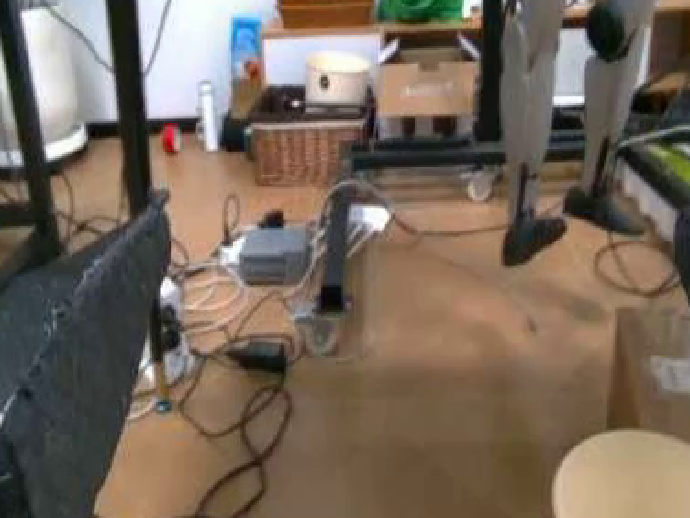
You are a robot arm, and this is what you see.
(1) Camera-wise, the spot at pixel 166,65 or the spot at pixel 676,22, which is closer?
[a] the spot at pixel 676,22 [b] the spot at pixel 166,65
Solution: a
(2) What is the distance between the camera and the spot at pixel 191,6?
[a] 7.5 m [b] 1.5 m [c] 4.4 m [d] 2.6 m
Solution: d
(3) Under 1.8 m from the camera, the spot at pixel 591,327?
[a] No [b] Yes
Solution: b
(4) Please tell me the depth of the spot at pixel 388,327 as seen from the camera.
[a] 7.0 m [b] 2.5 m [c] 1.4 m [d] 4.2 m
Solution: c
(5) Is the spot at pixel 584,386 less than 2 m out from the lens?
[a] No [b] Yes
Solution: b
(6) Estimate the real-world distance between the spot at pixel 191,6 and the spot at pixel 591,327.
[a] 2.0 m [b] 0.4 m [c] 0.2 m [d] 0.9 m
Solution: a
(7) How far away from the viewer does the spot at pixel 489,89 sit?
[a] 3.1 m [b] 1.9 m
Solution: b
